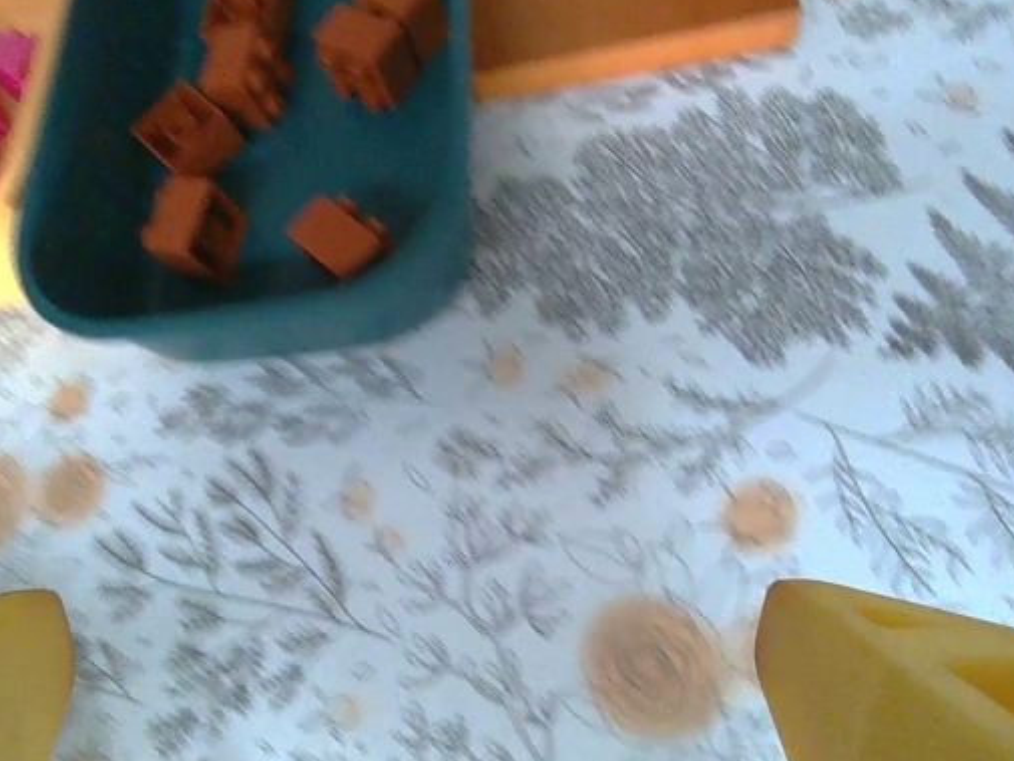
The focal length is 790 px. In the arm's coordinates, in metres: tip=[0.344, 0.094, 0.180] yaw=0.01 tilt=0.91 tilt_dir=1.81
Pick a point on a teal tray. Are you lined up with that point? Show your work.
Teal tray: pixel (141, 9)
Where the gripper would land if lowered straight down: (567, 664)
Gap right in the image ≈ -0.157 m
Gap up in the image ≈ 0.276 m
Image right, in the arm's axes = (cos(yaw), sin(yaw)) = (cos(0.01), sin(0.01)) = (1.000, 0.010)
Image up, in the arm's axes = (-sin(yaw), cos(yaw)) = (-0.010, 1.000)
Move = gap right × image right + gap up × image up = -0.157 × (1.000, 0.010) + 0.276 × (-0.010, 1.000) = (-0.160, 0.274) m
Target = tip + move = (0.344, 0.094) + (-0.160, 0.274) = (0.184, 0.368) m
Distance to move = √((-0.160)² + 0.274²) = 0.317 m
Lined up (within 0.02 m)? 0.317 ≥ 0.02, so no
